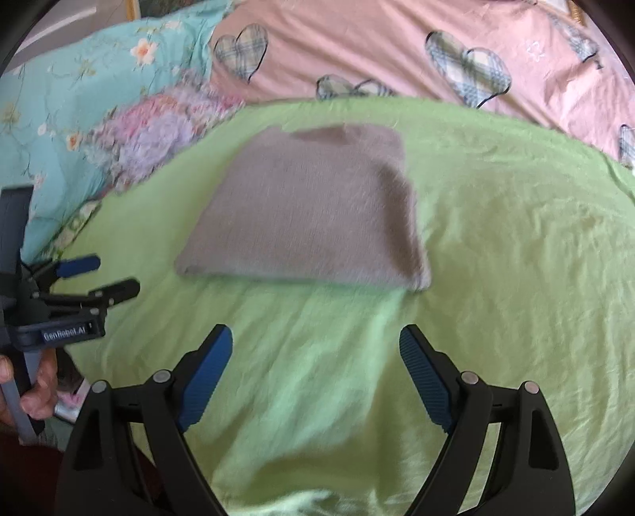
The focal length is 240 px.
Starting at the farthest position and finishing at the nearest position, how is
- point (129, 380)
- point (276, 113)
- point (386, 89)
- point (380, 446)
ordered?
point (276, 113)
point (386, 89)
point (129, 380)
point (380, 446)

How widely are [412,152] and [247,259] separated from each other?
0.989 ft

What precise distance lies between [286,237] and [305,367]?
101mm

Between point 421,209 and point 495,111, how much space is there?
42.0cm

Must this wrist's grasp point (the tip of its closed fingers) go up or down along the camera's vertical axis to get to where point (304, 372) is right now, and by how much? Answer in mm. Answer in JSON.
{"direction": "down", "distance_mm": 40}

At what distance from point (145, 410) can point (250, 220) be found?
0.596ft

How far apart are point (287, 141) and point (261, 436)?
34.8 centimetres

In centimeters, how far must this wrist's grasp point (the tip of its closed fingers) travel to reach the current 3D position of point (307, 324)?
4.6

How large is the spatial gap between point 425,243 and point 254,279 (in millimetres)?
166

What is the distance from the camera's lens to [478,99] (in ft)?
1.18

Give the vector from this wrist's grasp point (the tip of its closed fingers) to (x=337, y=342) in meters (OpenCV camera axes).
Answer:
(0.014, 0.022, 0.033)

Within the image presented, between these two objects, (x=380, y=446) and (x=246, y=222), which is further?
(x=246, y=222)

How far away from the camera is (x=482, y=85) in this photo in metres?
0.33

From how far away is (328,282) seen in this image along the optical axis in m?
0.20

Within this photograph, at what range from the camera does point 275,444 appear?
0.384 ft

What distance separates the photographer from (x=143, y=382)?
0.15 metres

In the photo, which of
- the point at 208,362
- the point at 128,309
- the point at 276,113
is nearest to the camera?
the point at 208,362

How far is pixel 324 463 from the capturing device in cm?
10.7

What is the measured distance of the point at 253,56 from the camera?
18.51 inches

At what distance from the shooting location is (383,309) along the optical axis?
0.18m

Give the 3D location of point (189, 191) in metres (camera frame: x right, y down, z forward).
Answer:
(-0.214, -0.115, 0.358)

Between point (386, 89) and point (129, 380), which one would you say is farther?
point (386, 89)

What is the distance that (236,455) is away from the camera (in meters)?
0.11

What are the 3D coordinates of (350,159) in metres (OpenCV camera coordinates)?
(0.036, -0.101, 0.230)

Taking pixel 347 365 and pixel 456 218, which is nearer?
pixel 347 365

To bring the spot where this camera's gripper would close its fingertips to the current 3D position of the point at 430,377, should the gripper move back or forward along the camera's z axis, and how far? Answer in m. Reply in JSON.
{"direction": "back", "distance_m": 0.055}

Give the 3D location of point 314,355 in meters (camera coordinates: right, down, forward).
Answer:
(-0.001, 0.067, 0.157)
